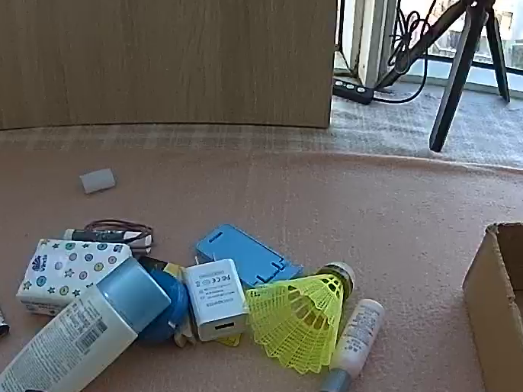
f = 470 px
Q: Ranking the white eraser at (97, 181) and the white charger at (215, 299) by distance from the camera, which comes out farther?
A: The white eraser
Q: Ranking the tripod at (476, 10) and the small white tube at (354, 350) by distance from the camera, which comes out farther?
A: The tripod
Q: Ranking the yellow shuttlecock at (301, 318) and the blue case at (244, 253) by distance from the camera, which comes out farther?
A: The blue case
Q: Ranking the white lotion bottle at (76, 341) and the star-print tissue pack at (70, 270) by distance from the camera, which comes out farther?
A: The star-print tissue pack
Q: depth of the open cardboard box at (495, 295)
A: Approximately 262 mm
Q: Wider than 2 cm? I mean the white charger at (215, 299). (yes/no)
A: Yes
